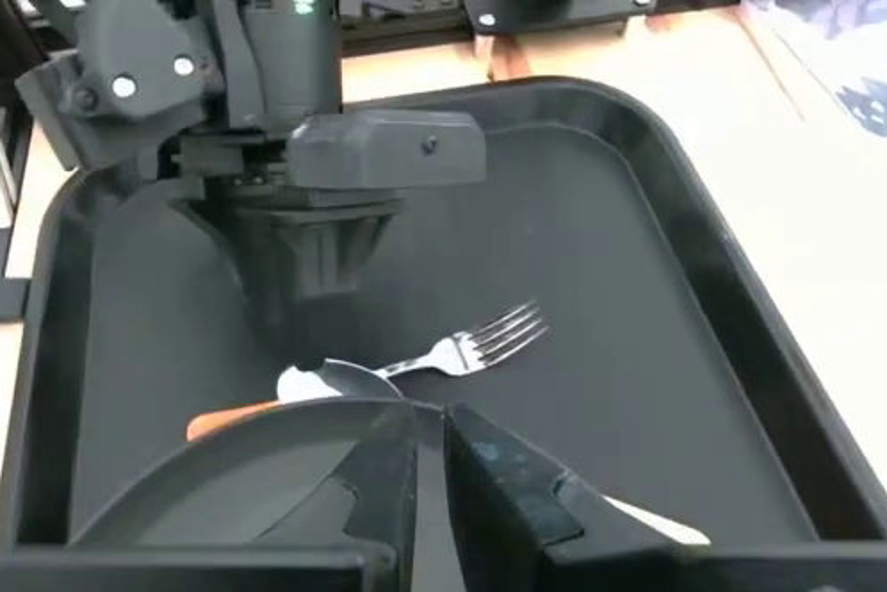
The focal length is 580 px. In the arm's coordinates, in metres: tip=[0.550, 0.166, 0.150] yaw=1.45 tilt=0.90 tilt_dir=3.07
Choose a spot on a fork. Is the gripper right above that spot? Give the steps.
Fork: pixel (478, 348)
Going straight down, the gripper lands at: (427, 555)
Error right in the image ≈ 0.029 m
Error up in the image ≈ 0.098 m
Image right, in the arm's axes = (cos(yaw), sin(yaw)) = (cos(1.45), sin(1.45)) = (0.121, 0.993)
Image up, in the arm's axes = (-sin(yaw), cos(yaw)) = (-0.993, 0.121)
Move = error right · image right + error up · image up = 0.029 · (0.121, 0.993) + 0.098 · (-0.993, 0.121) = (-0.094, 0.041) m
Target = tip + move = (0.550, 0.166) + (-0.094, 0.041) = (0.456, 0.207) m
Distance to move = √((-0.094)² + 0.041²) = 0.103 m
Lined up (within 0.02 m)? 0.103 ≥ 0.02, so no
